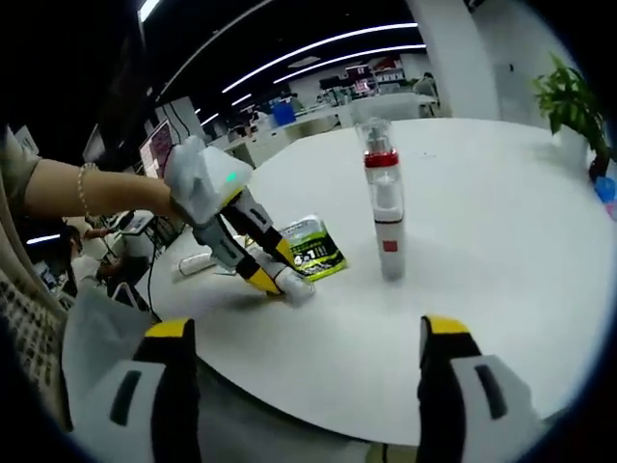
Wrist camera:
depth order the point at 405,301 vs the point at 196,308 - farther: the point at 196,308
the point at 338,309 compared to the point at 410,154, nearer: the point at 338,309
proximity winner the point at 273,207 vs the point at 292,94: the point at 273,207
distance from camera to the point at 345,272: 25.2 cm
